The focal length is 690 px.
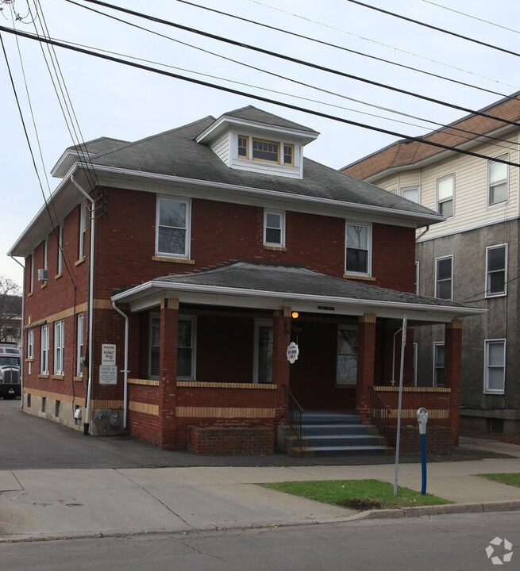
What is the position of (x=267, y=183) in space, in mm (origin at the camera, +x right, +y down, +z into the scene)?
(197, -2818, 19047)

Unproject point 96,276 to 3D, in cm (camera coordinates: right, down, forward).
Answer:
(-406, -23, 1712)

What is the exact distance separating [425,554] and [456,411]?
35.3ft

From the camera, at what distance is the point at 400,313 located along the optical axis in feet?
56.2

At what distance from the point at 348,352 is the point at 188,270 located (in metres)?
5.61

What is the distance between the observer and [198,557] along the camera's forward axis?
7.08 metres

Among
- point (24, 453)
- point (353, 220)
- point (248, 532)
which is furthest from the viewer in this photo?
point (353, 220)

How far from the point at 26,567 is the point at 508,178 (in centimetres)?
2014

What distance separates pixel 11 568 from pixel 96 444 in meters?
8.80

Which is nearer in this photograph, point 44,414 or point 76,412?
point 76,412

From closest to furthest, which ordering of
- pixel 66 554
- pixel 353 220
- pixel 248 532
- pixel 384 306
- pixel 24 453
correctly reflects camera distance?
pixel 66 554 → pixel 248 532 → pixel 24 453 → pixel 384 306 → pixel 353 220

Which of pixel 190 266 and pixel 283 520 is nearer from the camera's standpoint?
pixel 283 520

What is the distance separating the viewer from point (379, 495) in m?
10.5

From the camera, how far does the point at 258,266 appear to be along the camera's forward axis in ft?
61.0

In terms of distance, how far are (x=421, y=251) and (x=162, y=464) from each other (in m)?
16.6

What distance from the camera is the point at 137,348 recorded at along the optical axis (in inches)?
683

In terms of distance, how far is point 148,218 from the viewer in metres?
17.6

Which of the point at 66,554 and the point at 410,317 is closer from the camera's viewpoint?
the point at 66,554

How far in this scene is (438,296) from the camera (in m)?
25.6

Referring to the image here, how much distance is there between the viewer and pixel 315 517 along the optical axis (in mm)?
9242

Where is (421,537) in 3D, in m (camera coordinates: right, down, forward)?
(1.94, 3.03, 8.28)

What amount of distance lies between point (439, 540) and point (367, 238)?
1320 centimetres

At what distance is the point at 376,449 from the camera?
15438 millimetres
